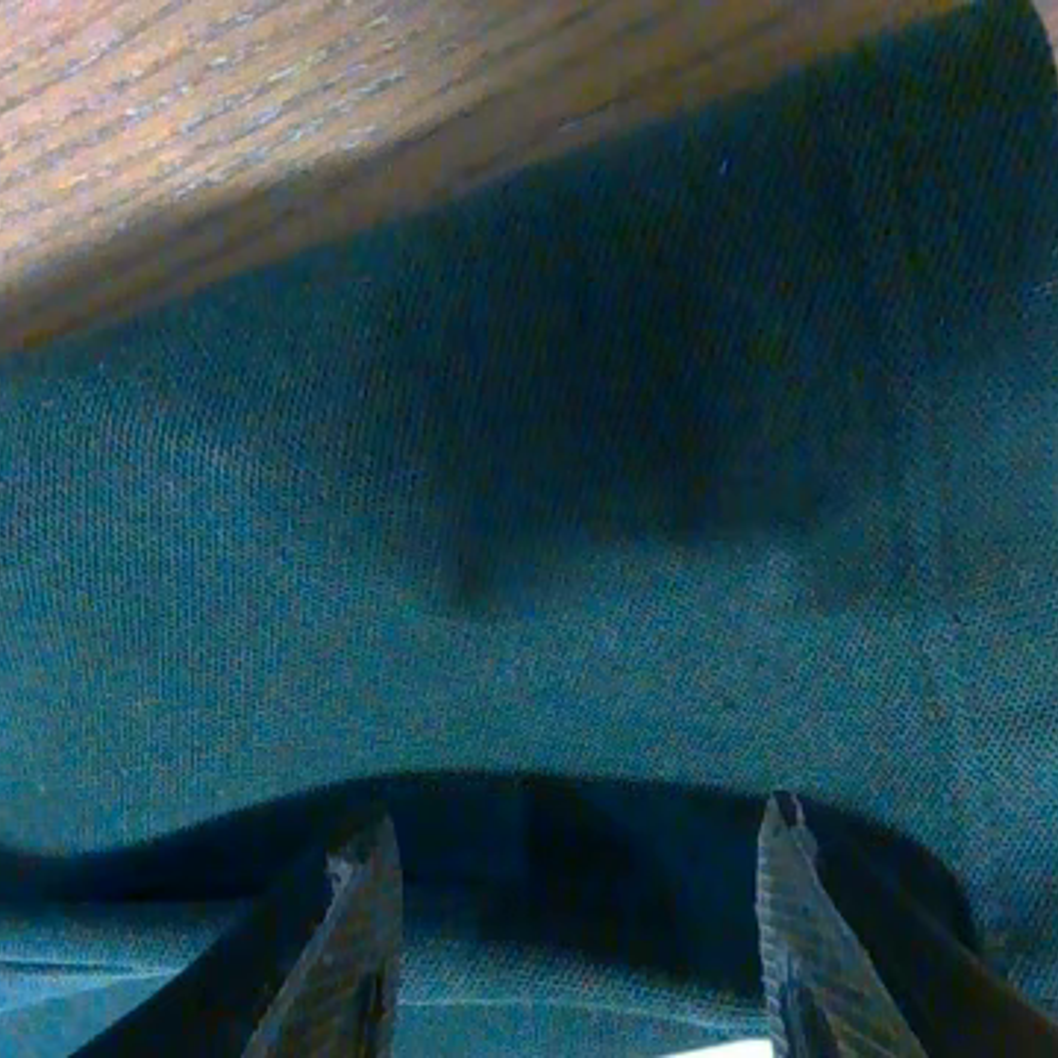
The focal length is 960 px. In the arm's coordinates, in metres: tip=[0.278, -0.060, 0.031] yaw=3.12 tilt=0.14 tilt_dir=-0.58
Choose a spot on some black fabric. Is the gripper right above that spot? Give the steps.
Black fabric: pixel (565, 489)
Going straight down, the gripper lands at: (607, 679)
Error right in the picture: about -0.006 m
Error up in the picture: about 0.028 m
Picture right, in the arm's axes = (cos(yaw), sin(yaw)) = (cos(3.12), sin(3.12)) = (-1.000, 0.022)
Picture up, in the arm's axes = (-sin(yaw), cos(yaw)) = (-0.022, -1.000)
Move = error right * picture right + error up * picture up = -0.006 * (-1.000, 0.022) + 0.028 * (-0.022, -1.000) = (0.005, -0.028) m
New position = tip + move = (0.278, -0.060) + (0.005, -0.028) = (0.283, -0.088) m
Distance to move = sqrt(0.005^2 + (-0.028)^2) = 0.028 m
Lined up (within 0.02 m)? 0.028 >= 0.02, so no
